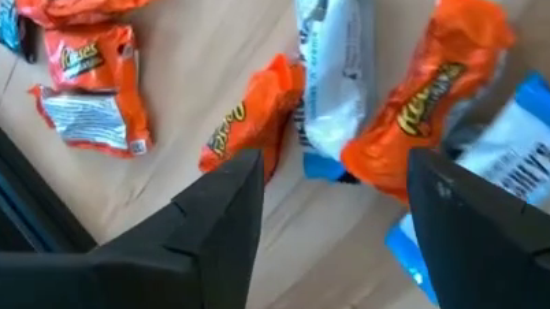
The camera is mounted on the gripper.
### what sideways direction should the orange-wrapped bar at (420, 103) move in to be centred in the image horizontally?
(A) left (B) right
A

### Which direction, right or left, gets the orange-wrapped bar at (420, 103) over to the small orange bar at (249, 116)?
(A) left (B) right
A

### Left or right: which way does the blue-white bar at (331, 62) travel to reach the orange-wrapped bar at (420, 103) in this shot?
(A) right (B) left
A

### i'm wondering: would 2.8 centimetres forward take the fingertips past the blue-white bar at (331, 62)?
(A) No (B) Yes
A

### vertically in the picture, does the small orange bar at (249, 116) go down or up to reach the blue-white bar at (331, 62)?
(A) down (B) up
B

